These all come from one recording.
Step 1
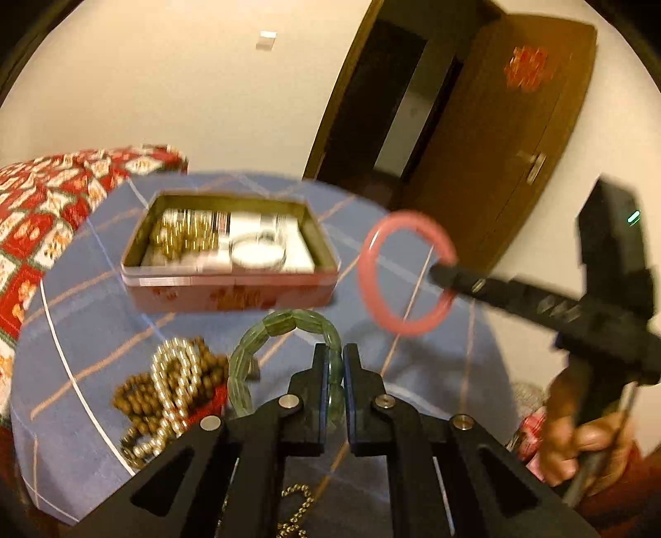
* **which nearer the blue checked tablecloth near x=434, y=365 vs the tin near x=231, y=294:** The tin.
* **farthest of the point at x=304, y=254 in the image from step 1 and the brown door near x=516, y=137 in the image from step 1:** The brown door near x=516, y=137 in the image from step 1.
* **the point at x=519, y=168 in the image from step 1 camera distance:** 33.4in.
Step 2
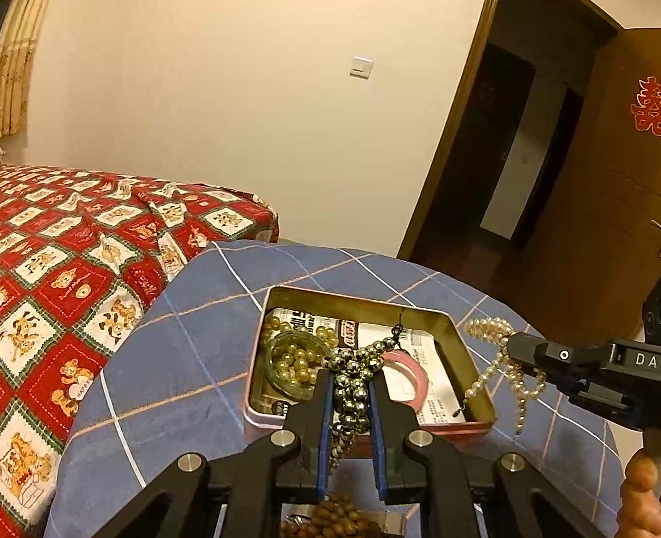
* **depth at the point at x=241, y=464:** 2.5in.
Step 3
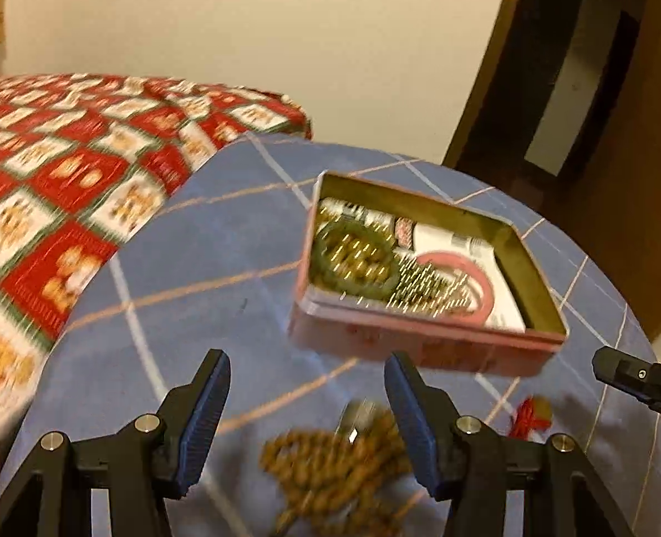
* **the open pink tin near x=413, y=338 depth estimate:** 7.6in.
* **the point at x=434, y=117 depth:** 51.7in.
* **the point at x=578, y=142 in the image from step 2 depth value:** 47.0in.
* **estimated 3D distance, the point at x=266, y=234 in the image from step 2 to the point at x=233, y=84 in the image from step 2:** 43.6in.
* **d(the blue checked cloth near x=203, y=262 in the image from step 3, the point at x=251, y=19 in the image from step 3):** 56.3in.
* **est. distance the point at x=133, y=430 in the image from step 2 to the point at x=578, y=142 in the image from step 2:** 80.4in.
